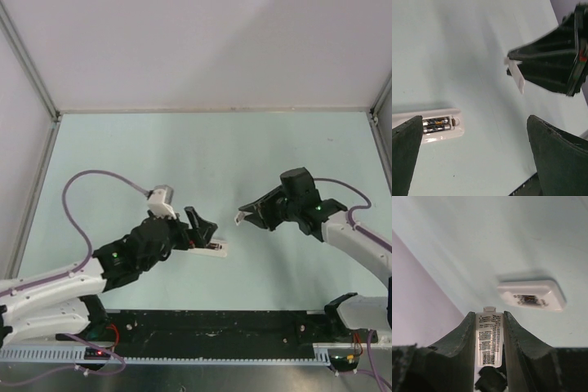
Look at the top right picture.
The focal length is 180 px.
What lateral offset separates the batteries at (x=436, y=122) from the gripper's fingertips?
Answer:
60 millimetres left.
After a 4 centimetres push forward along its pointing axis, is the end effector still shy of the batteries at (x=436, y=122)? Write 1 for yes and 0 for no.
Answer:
1
